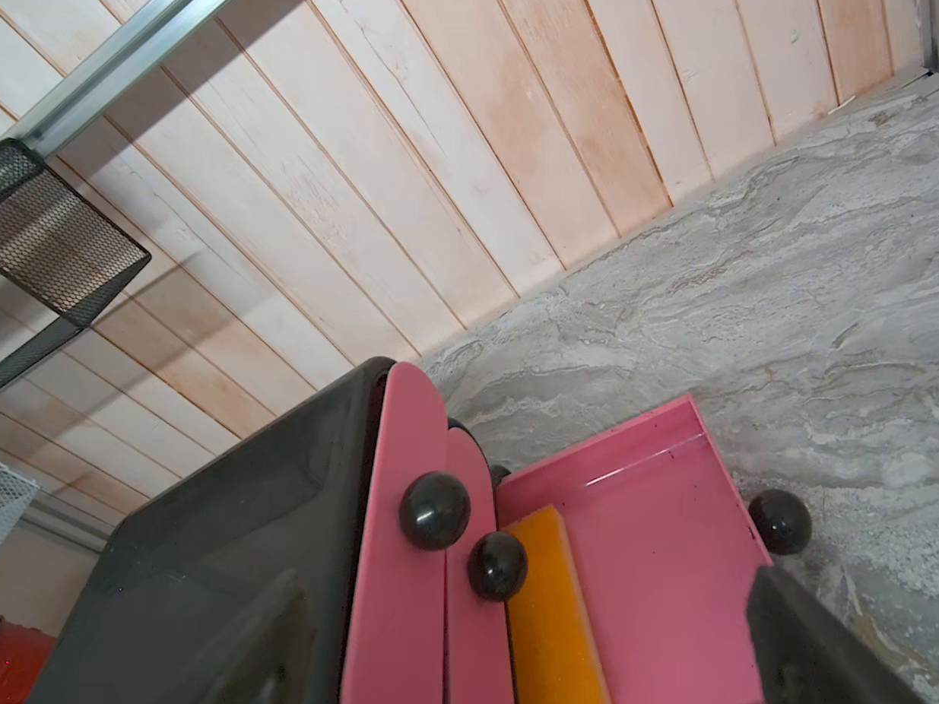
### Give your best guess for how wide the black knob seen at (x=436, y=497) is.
~30 millimetres

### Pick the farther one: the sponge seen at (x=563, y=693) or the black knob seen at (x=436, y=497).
the sponge

